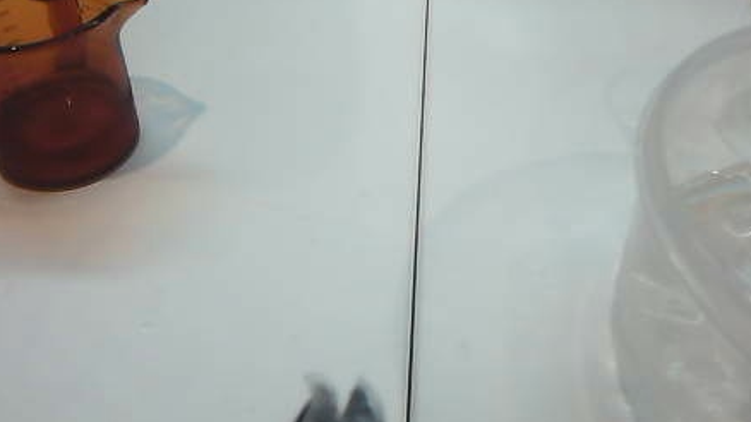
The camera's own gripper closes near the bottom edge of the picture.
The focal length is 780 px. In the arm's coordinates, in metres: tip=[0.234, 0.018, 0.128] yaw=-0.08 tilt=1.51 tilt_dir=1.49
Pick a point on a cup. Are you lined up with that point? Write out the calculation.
Cup: at (35, 76)
Where the gripper would land if lowered straight down: below the picture
Error right in the picture ≈ -0.110 m
Error up in the picture ≈ 0.141 m
Picture right, in the arm's axes = (cos(yaw), sin(yaw)) = (cos(-0.08), sin(-0.08)) = (0.997, -0.080)
Picture up, in the arm's axes = (-sin(yaw), cos(yaw)) = (0.080, 0.997)
Move = error right · picture right + error up · picture up = -0.110 · (0.997, -0.080) + 0.141 · (0.080, 0.997) = (-0.098, 0.149) m
New position = tip + move = (0.234, 0.018) + (-0.098, 0.149) = (0.136, 0.167) m
Length of the move = √((-0.098)² + 0.149²) = 0.178 m
Lined up (within 0.02 m)? 0.178 ≥ 0.02, so no
